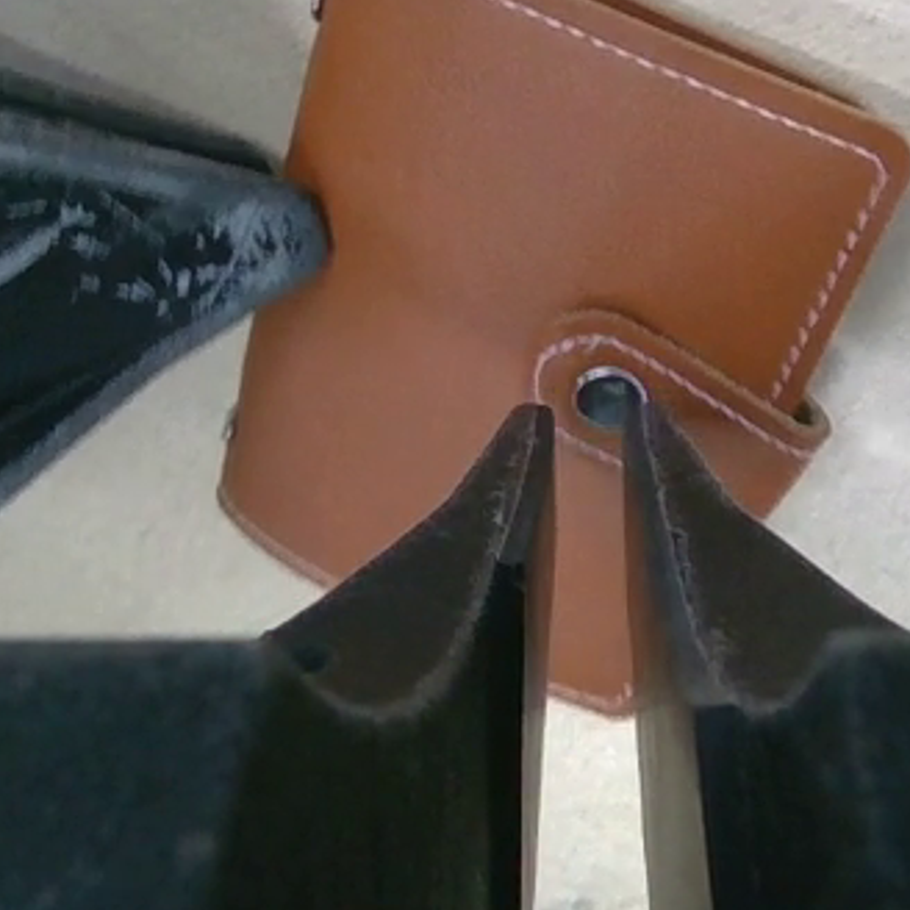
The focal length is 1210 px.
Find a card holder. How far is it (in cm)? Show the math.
Location: (606, 198)
Endpoints: (327, 217), (814, 446)
Apparent span = √((814 − 327)² + (446 − 217)²) = 538 px
Real span ≈ 7.3 cm
Distance = focal length × real span / apparent span = 1210 × 7.3 / 538 = 16.4 cm
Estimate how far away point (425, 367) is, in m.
0.171
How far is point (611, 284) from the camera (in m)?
0.157
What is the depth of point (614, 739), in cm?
21.4
